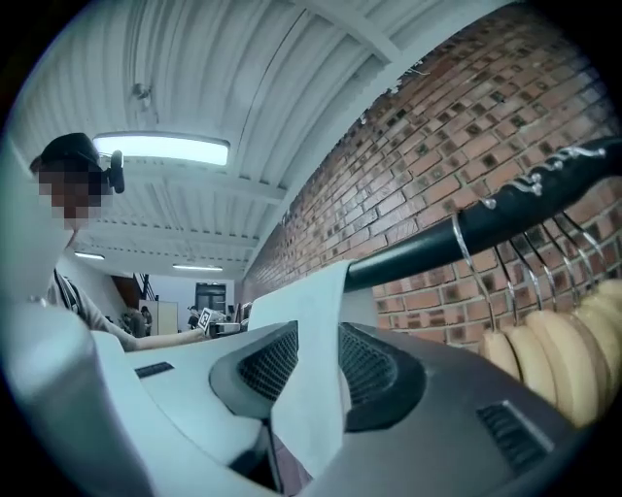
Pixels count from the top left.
(1) Which of these is closer to the viewer: the spot at pixel (198, 225) or the spot at pixel (304, 169)? Reply in plain English.
Solution: the spot at pixel (304, 169)
(2) Need depth of the spot at pixel (299, 209) from the camera. Reply in plain English.
Solution: Roughly 1.19m.
(3) Estimate depth: the spot at pixel (258, 259). Reply in plain English.
Solution: Close to 2.45m.
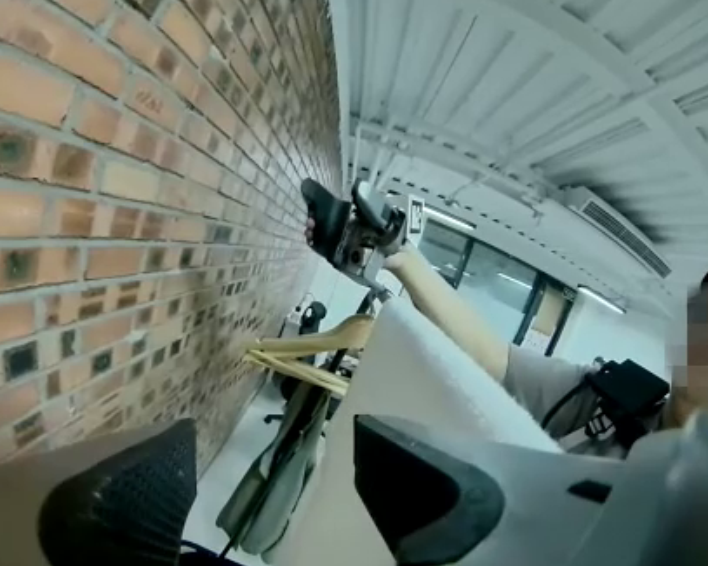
(4) Which of these is closer to the viewer: the spot at pixel (174, 61) or the spot at pixel (232, 145)? Reply in plain English.
Solution: the spot at pixel (174, 61)
(5) Need depth of the spot at pixel (39, 352) from the camera. Reply in plain English.
Solution: Roughly 0.17m.
(6) Estimate depth: the spot at pixel (472, 263). Reply in plain English.
Solution: Close to 4.64m.
